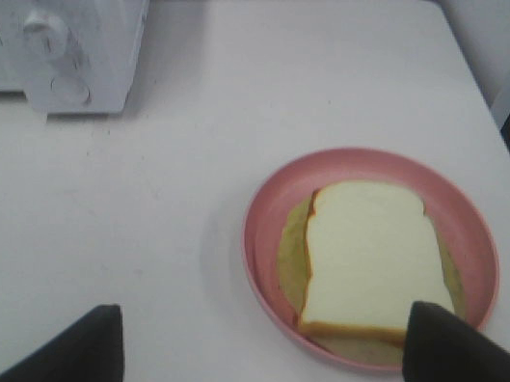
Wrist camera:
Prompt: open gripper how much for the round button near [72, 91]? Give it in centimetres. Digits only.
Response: 3.7

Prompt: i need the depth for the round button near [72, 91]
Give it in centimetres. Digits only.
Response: 48.1

